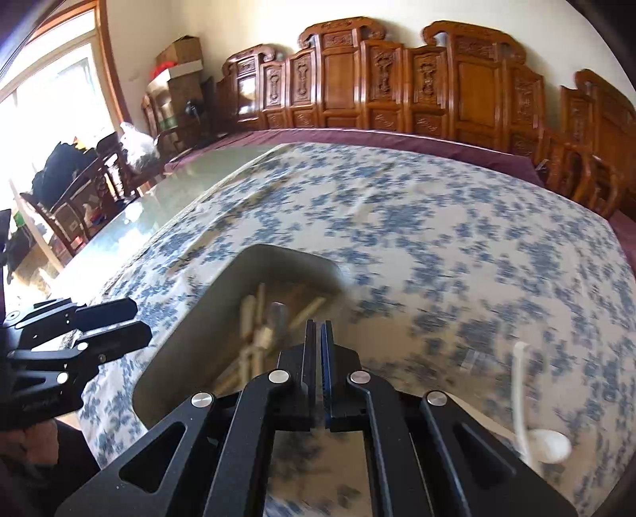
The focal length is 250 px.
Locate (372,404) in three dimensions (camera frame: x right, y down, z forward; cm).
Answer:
(1.7, 4.2, 6.6)

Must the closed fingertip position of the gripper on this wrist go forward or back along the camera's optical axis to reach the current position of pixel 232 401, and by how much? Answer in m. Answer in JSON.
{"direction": "back", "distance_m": 0.056}

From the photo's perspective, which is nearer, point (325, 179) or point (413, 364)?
point (413, 364)

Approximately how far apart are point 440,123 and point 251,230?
1.060 meters

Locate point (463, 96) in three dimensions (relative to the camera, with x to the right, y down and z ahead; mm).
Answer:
(669, -780, 756)

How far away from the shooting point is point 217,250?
13.65 inches

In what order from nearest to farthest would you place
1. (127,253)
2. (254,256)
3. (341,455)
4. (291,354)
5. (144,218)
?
1. (291,354)
2. (341,455)
3. (254,256)
4. (127,253)
5. (144,218)

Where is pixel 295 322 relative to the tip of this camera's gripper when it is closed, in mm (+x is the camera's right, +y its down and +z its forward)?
(-21, 17, 108)

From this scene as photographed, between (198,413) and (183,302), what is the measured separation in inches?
10.35

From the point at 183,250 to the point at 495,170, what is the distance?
0.972 m

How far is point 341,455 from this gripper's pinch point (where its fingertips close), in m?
0.111

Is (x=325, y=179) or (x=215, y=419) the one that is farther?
(x=325, y=179)

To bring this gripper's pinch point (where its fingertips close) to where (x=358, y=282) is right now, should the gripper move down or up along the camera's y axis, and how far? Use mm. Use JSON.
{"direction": "up", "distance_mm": 21}

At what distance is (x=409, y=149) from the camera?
2.709ft

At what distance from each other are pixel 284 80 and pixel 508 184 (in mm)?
1390

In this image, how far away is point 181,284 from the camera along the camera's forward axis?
0.999 ft

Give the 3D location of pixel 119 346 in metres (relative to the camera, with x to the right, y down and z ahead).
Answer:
(-0.119, 0.048, 0.107)

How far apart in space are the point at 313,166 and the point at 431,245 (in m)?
0.338

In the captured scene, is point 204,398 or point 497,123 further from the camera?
point 497,123

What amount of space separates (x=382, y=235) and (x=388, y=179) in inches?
6.87

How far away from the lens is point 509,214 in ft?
1.029

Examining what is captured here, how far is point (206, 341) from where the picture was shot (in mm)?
223

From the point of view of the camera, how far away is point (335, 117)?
1.156 m

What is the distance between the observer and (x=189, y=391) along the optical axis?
0.666 ft

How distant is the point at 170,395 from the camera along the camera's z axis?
0.182 meters

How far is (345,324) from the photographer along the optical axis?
231 mm

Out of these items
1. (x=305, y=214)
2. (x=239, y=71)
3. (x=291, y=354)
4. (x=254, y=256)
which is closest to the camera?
(x=291, y=354)
